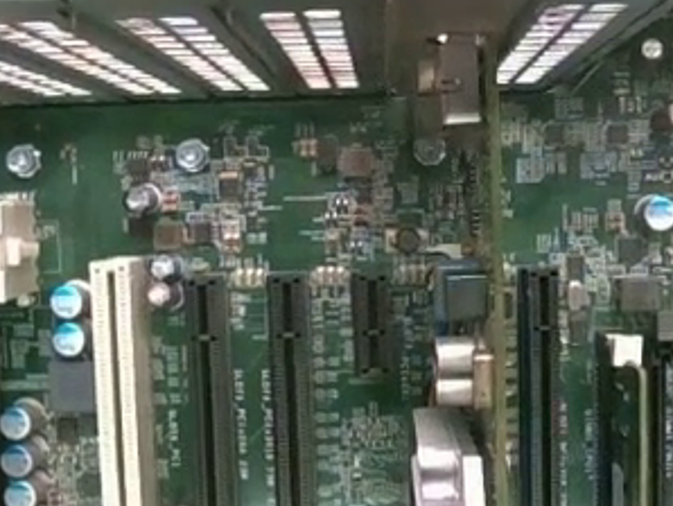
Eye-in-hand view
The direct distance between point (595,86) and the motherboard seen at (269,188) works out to 3.3 inches.
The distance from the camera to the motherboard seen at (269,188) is 8.7 inches.
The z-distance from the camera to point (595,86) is 8.5 inches.
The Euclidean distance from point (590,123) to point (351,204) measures 2.4 inches.
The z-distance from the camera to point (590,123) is 8.5 inches.
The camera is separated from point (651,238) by 8.5 inches.
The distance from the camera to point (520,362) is 8.5 inches.
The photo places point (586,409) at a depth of 8.6 inches.
